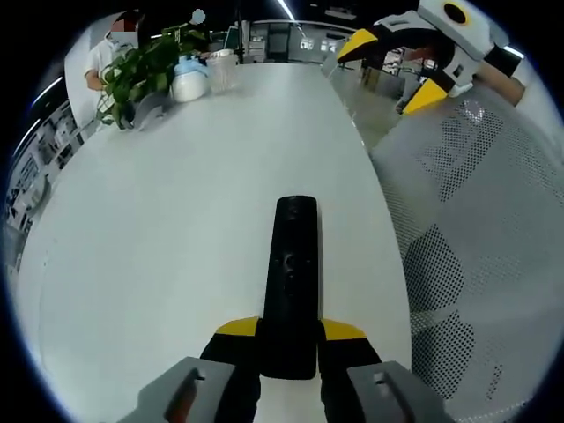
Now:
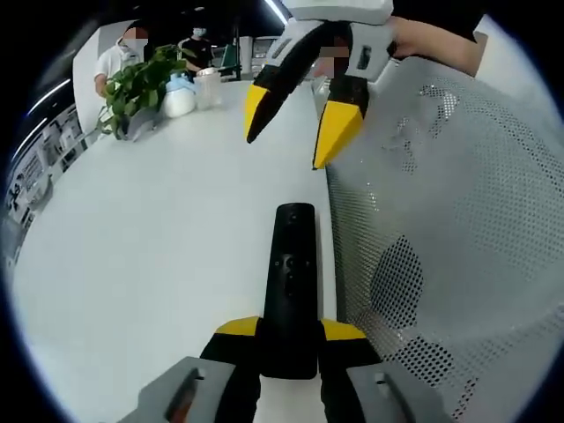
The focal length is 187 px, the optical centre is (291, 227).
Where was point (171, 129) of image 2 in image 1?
[181, 116]
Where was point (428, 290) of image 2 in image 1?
[467, 286]
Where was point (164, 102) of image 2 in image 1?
[173, 86]
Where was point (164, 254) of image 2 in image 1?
[221, 269]
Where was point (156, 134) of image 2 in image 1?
[165, 121]
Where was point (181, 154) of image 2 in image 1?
[206, 143]
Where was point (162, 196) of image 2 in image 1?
[197, 195]
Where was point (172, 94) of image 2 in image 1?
[182, 78]
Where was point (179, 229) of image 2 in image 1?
[233, 237]
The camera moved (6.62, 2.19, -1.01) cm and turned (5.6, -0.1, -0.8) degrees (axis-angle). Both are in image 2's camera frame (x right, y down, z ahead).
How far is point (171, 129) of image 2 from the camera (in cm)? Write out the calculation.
In image 1: (181, 116)
Lens distortion: too large to triangulate
Depth by eye ≈ 36.8 cm
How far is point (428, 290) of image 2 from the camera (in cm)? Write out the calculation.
In image 1: (467, 286)
Lens distortion: too large to triangulate
Depth by eye ≈ 12.8 cm
